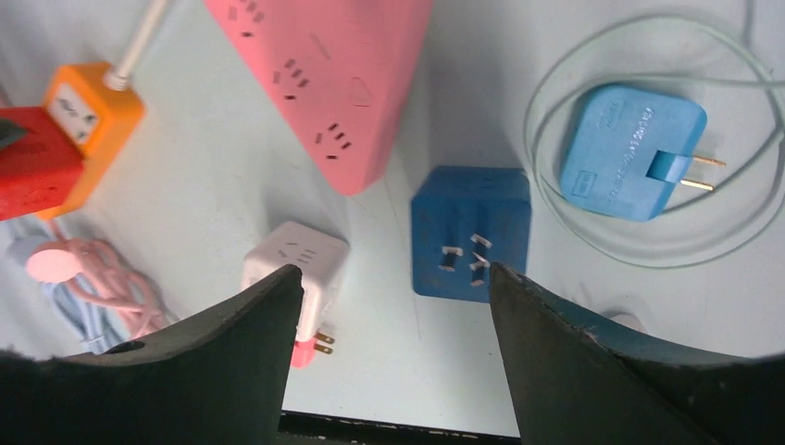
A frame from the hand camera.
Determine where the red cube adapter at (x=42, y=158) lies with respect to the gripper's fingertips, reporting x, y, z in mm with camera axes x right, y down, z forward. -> (-253, -64, 132)
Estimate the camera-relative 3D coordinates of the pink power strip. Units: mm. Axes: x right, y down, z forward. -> (-35, -90, 207)
